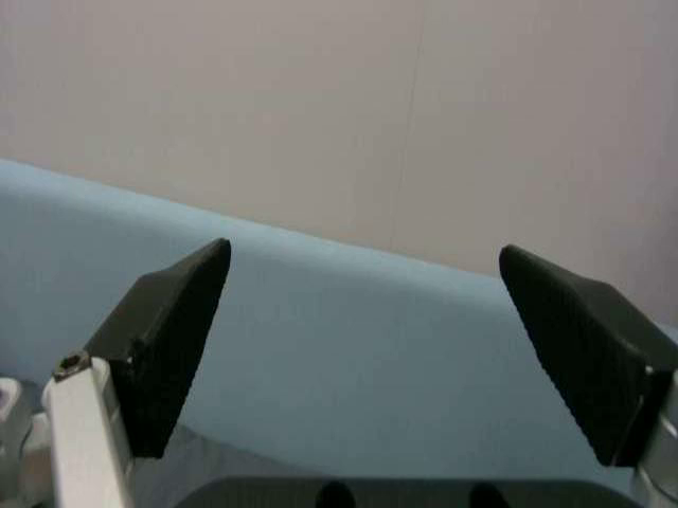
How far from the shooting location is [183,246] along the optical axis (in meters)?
0.41

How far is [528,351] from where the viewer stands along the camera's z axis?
1.222 feet

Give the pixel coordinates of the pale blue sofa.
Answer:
(350, 350)

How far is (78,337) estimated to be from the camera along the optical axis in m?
0.44

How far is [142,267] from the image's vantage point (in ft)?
1.37

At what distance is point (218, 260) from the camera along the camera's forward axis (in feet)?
0.37

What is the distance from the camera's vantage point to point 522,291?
11.4 centimetres
